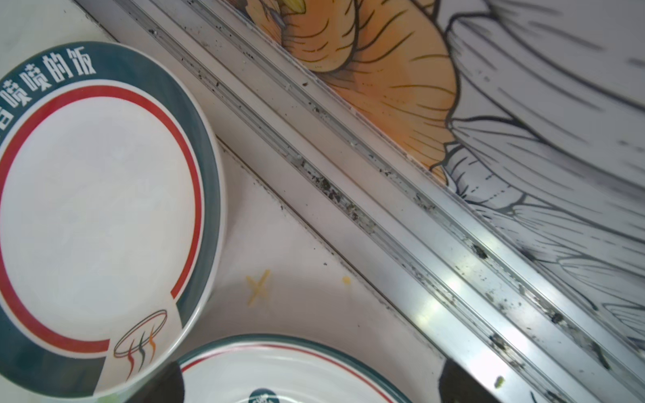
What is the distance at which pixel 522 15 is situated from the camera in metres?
0.084

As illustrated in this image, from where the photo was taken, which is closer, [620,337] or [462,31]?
[462,31]

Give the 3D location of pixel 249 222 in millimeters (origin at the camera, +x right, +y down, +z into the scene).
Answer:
(-48, 14, 174)

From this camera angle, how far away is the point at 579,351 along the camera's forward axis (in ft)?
0.515

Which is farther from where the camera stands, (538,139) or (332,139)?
(332,139)

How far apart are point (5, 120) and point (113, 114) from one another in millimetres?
75

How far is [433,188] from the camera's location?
181 mm

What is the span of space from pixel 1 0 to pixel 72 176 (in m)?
0.169

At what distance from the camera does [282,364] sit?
0.149 metres

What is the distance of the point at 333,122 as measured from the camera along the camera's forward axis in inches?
7.58

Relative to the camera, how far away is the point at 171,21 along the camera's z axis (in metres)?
0.217

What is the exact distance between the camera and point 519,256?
0.170 metres

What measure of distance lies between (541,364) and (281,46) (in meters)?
0.255

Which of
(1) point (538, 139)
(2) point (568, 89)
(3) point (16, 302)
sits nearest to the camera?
(2) point (568, 89)

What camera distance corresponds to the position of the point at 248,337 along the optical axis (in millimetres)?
142

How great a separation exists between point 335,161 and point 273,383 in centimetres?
13.5

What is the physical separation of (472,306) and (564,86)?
0.119 m

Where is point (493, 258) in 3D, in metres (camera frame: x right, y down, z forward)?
(0.105, 0.033, 0.170)

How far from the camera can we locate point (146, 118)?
181 mm

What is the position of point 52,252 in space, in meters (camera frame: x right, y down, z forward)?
(-0.192, 0.034, 0.182)

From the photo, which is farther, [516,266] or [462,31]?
[516,266]

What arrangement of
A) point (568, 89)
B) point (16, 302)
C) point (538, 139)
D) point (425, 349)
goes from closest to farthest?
point (568, 89) < point (538, 139) < point (425, 349) < point (16, 302)
